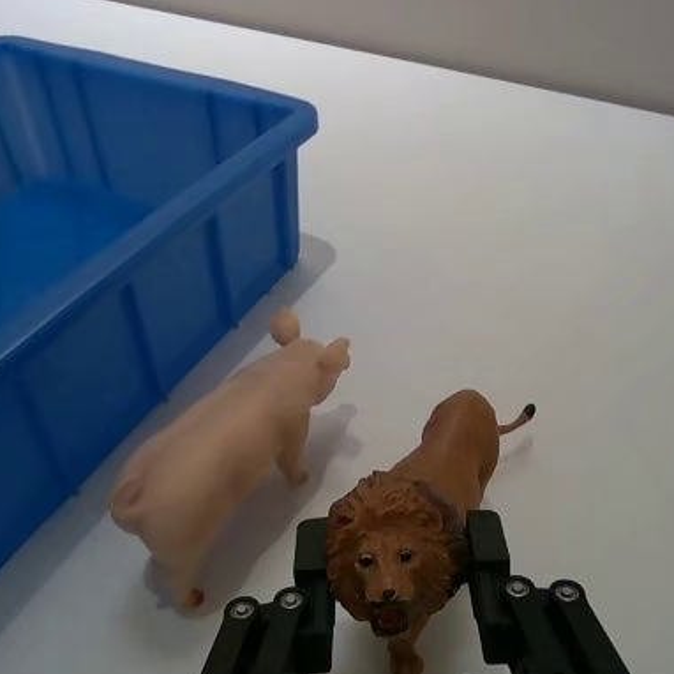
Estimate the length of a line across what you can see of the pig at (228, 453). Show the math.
Physical span ≈ 8.5 cm
Endpoints: (148, 550), (322, 343)
Span in the image = sqrt((322 - 148)^2 + (550 - 343)^2) = 270 px
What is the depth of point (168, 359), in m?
0.26
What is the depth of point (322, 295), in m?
0.31
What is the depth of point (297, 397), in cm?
21.6
